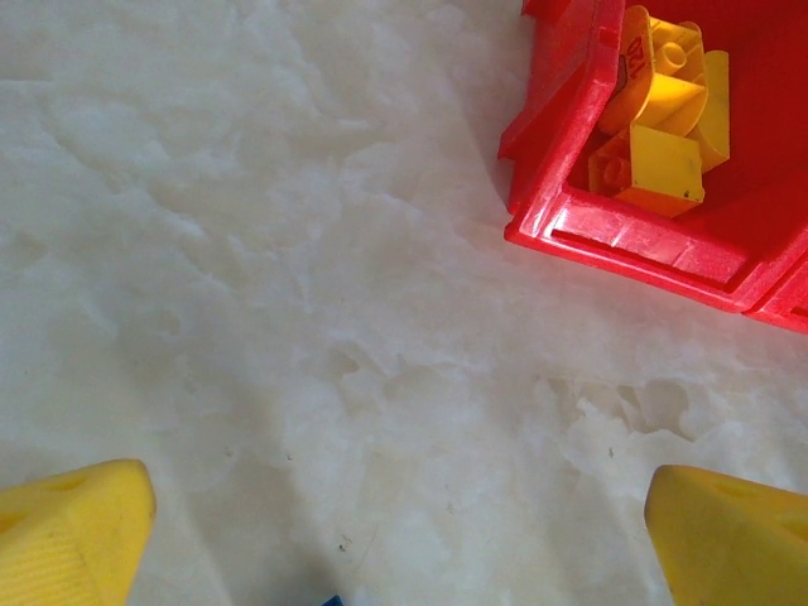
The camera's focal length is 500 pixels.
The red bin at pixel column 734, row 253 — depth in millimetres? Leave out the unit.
207

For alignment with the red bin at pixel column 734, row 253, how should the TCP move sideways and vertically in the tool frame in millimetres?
right 141, then up 1

